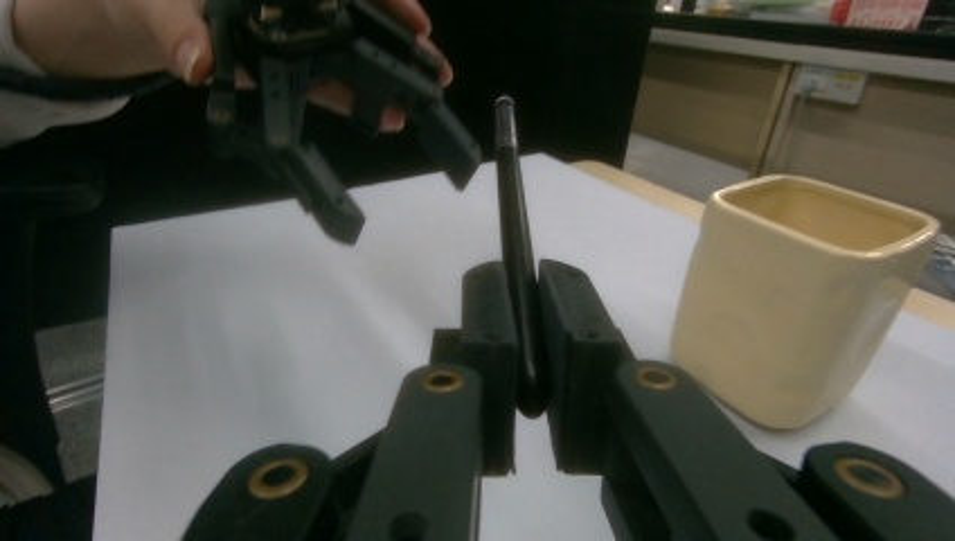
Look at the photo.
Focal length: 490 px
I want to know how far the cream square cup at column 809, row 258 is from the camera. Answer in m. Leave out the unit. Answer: 0.208
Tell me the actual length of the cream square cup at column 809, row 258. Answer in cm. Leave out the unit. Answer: 13.4
